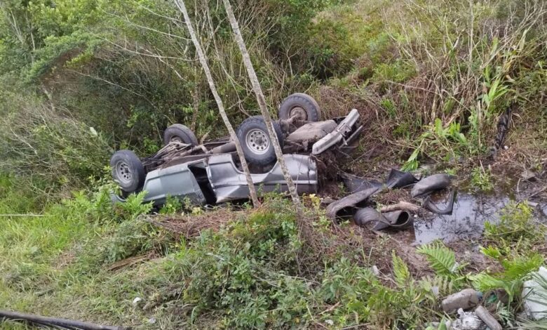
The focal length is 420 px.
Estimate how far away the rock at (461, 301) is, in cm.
289.1
